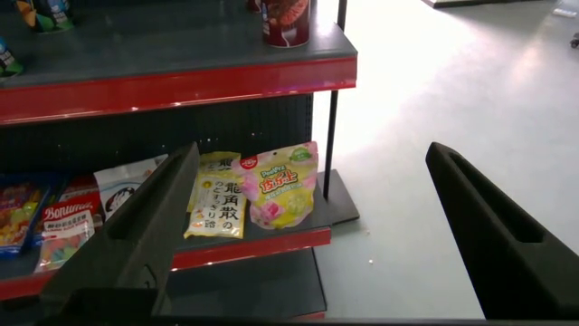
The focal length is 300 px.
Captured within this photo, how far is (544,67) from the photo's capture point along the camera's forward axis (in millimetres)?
2239

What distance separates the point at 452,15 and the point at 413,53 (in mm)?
968

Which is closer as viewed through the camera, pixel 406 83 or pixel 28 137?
pixel 28 137

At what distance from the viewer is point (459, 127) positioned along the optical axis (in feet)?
5.788

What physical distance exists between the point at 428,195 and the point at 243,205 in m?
1.029

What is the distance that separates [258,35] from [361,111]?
1.508 m

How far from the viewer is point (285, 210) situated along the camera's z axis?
0.658 meters

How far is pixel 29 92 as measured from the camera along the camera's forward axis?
1.118 ft

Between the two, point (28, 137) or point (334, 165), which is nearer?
point (28, 137)

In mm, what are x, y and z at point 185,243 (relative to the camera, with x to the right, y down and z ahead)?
(-236, 173, 663)

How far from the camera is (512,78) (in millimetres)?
2127

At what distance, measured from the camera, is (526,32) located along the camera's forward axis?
8.618 ft

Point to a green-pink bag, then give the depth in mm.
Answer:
(275,185), 621 mm

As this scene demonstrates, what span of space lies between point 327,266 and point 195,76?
38.47 inches

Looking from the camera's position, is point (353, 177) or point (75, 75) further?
point (353, 177)

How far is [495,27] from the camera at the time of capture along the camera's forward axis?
2696mm

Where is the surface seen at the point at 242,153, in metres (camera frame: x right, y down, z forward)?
(-0.147, -0.036, 0.895)

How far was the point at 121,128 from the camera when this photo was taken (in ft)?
2.495
